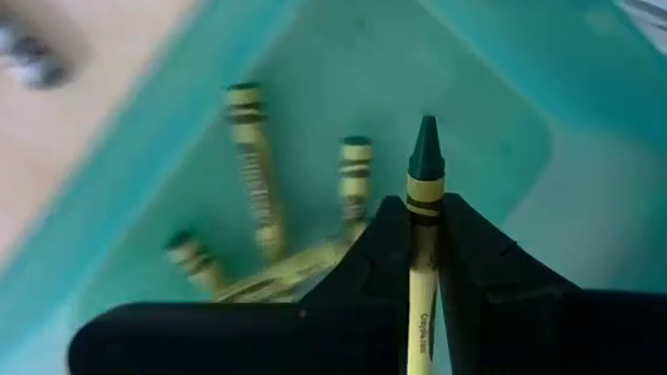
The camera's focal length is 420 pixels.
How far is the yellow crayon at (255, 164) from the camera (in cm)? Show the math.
Actual span ≈ 6.2 cm
Edge pixels: (241, 85), (273, 262)
Span in pixels = √((273 − 241)² + (262 − 85)²) = 180 px
Depth = focal length × actual span / span in pixels = 420 × 6.2 / 180 = 14.5 cm
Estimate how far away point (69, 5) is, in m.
0.12
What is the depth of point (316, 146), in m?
0.14
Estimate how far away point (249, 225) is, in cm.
14.6
